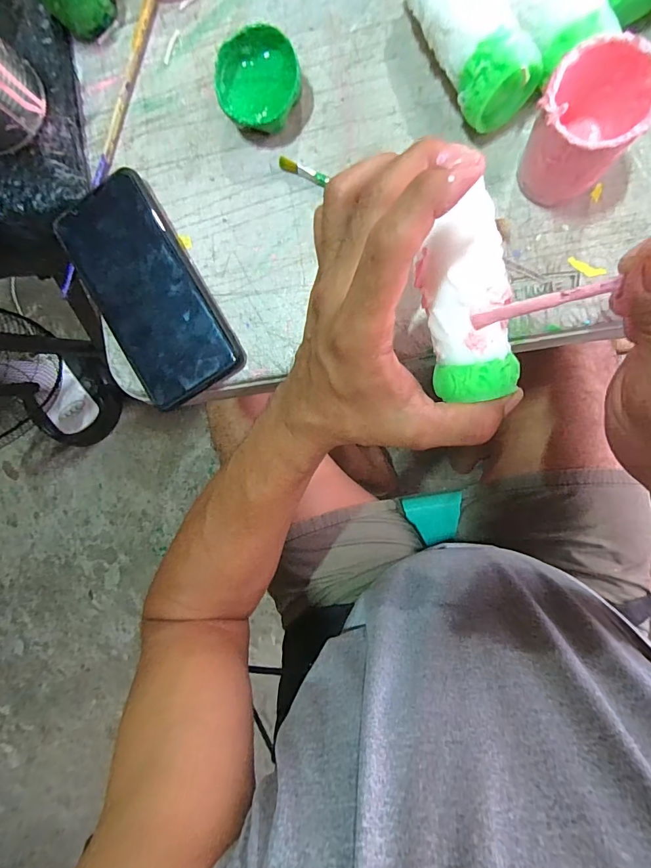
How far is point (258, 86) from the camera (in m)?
0.257
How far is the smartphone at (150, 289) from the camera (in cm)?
29.5
